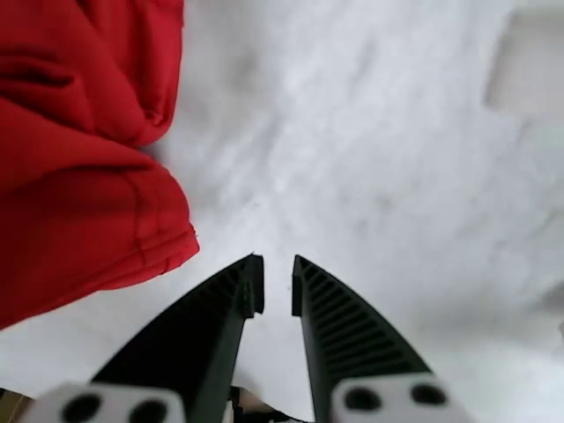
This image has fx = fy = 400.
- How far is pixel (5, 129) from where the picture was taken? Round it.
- 7 centimeters
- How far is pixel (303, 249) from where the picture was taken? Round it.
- 17 centimeters
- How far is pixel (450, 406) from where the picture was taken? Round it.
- 7 centimeters
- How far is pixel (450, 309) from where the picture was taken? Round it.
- 19 centimeters
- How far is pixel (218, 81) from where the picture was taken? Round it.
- 12 centimeters
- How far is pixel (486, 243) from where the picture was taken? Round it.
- 16 centimeters
